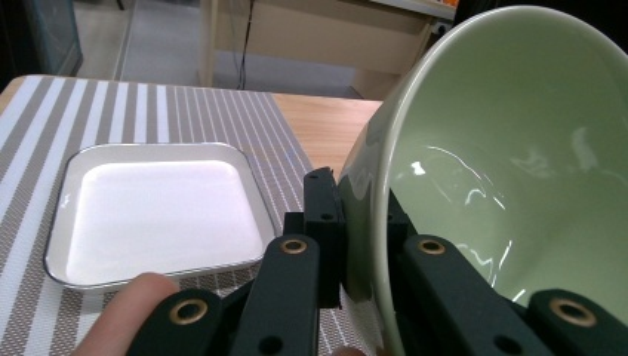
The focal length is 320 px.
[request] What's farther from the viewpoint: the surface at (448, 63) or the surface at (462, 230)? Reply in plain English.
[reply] The surface at (462, 230) is deeper.
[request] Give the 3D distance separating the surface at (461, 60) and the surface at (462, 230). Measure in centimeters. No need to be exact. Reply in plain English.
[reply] It comes to 9cm.
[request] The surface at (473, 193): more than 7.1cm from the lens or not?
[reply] Yep
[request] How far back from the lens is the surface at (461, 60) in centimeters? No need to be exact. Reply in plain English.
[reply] Approximately 12cm.
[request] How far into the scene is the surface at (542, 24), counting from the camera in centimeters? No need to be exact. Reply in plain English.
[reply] Its depth is about 11cm.
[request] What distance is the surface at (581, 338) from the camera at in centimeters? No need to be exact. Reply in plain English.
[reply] I'd say 5cm.
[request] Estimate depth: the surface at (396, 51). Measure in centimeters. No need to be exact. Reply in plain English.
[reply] I'd estimate 178cm.
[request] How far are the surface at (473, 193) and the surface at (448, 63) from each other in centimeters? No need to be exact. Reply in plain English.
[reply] My estimate is 8cm.
